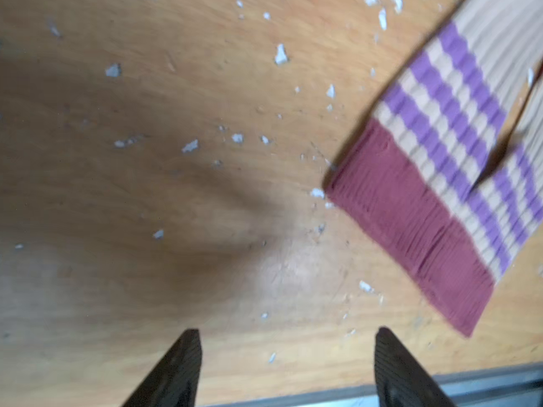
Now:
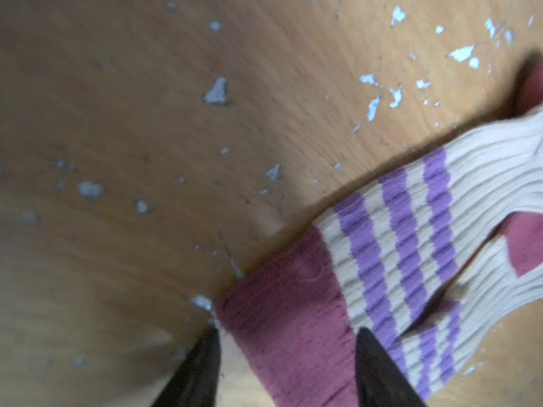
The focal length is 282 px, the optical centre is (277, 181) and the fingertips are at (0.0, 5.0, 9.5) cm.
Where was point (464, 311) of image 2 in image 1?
[531, 150]
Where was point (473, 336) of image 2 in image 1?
out of view
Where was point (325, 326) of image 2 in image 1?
[407, 189]
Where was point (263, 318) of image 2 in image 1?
[359, 187]
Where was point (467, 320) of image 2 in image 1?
[539, 158]
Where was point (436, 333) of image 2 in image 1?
[509, 174]
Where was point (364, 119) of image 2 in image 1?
[379, 29]
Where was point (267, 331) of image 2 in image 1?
[365, 196]
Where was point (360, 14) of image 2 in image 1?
out of view
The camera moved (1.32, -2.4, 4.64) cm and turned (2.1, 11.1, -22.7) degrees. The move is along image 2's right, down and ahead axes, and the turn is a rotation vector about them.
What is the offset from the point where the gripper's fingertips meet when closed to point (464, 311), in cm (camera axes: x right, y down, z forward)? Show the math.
Match in image 1: (531, 150)
Lens distortion: small, but non-square pixels can throw off triangulation
Depth ≈ 16.1 cm
Right of the camera ≈ 10.7 cm
Down from the camera ≈ 7.0 cm
From the fingertips = (right, down, depth) − fingertips = (10.7, 7.0, 16.1) − (0.0, 5.0, 9.5) = (10.7, 2.0, 6.6) cm
Between the fingers? no
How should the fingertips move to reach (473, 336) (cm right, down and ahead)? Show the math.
Match in image 1: out of view, so can't triangulate
Depth ≈ 18.1 cm
Right of the camera ≈ 12.6 cm
Down from the camera ≈ 9.4 cm
From the fingertips = (right, down, depth) − fingertips = (12.6, 9.4, 18.1) − (0.0, 5.0, 9.5) = (12.6, 4.4, 8.6) cm
Between the fingers? no
